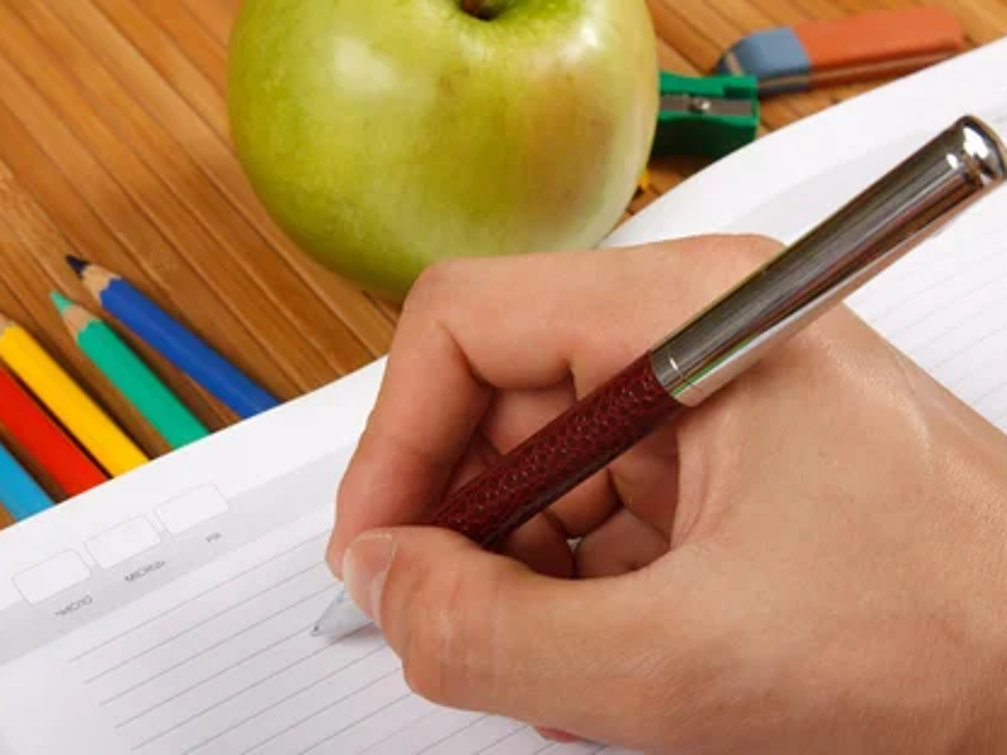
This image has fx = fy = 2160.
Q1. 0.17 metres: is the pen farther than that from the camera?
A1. yes

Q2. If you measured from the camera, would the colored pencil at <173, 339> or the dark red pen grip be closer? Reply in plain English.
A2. The closer one is the dark red pen grip.

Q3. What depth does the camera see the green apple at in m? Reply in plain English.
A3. I'd say 0.401 metres.

